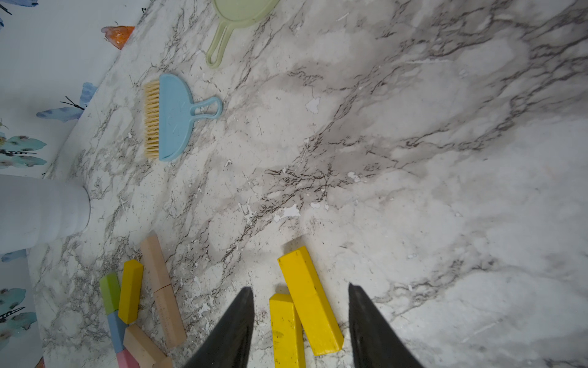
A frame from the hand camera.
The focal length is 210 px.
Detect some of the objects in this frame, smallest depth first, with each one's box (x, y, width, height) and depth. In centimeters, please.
1. yellow block: [278, 246, 66, 110], 19.4 cm
2. yellow block: [269, 293, 36, 75], 21.0 cm
3. wooden block: [154, 285, 33, 63], 28.7 cm
4. blue dustpan brush: [144, 74, 79, 87], 30.3 cm
5. wooden block: [140, 232, 31, 60], 30.7 cm
6. wooden block: [124, 324, 43, 44], 32.2 cm
7. yellow block: [118, 259, 26, 65], 32.9 cm
8. blue block: [107, 310, 21, 43], 34.5 cm
9. green block: [100, 272, 20, 43], 35.9 cm

